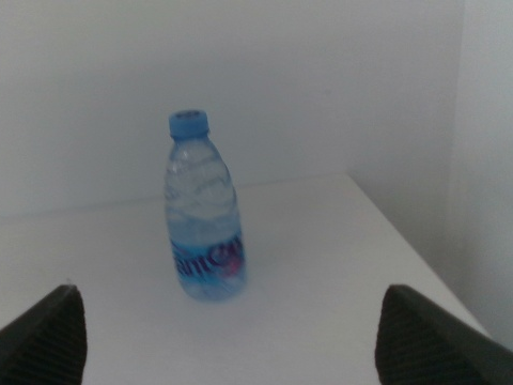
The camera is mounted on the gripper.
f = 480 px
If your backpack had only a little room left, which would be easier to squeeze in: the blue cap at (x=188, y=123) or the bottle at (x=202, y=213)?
The blue cap

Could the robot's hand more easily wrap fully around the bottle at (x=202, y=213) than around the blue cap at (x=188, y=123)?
No

